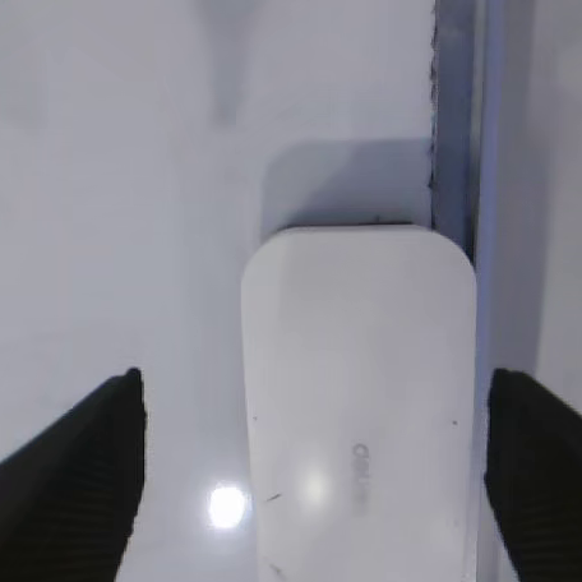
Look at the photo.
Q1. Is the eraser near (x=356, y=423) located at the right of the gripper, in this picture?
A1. Yes.

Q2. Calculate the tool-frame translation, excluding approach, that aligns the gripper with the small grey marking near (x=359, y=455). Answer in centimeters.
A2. right 1.3 / down 4.1

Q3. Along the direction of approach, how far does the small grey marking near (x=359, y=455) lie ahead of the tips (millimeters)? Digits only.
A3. 37

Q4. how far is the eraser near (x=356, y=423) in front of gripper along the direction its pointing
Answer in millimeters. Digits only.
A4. 39

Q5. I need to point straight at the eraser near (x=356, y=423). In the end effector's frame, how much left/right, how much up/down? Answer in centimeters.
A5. right 1.2 / down 3.1

